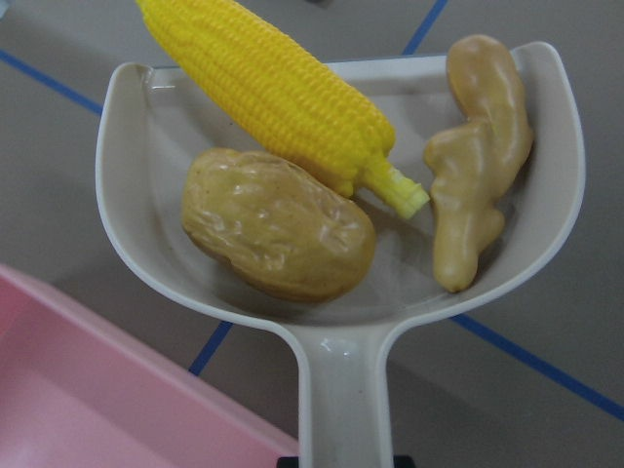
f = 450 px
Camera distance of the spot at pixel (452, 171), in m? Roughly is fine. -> 0.21 meters
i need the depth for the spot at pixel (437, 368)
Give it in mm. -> 360 millimeters
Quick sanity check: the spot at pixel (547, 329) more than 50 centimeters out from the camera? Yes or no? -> No
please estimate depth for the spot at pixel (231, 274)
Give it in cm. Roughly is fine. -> 22 centimeters
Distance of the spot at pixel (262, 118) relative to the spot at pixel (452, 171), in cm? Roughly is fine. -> 9 centimeters
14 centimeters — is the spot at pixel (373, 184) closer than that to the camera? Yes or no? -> No
